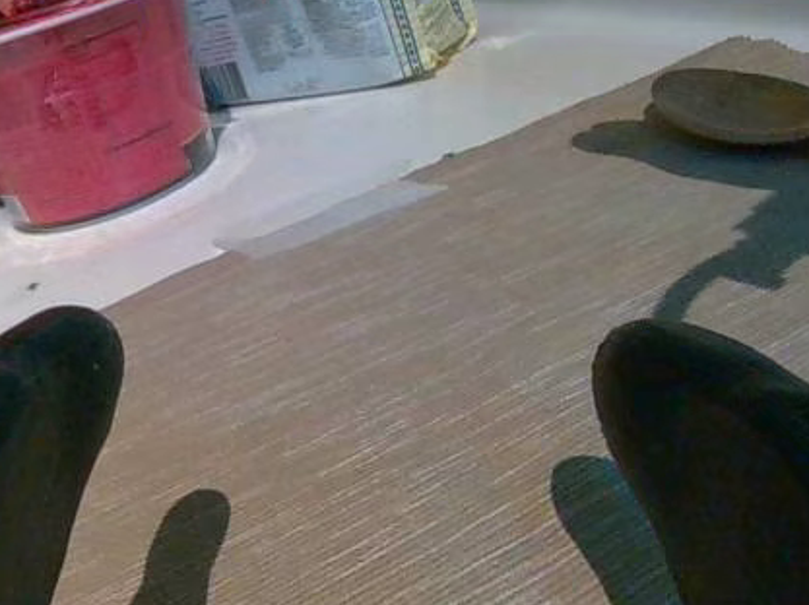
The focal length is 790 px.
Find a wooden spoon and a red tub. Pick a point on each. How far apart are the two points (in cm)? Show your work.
Wooden spoon: pixel (730, 107), depth: about 24.2 cm
Red tub: pixel (74, 107), depth: about 31.2 cm
Offset in the image plane: about 22.4 cm
Depth offset = 31.2 - 24.2 = 7.0 cm
Distance = sqrt(offset in the image plane^2 + depth offset^2) = sqrt(22.4^2 + 7.0^2) = 23.5 cm
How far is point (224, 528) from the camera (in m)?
0.15
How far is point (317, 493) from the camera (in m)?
0.16
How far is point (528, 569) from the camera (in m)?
0.13
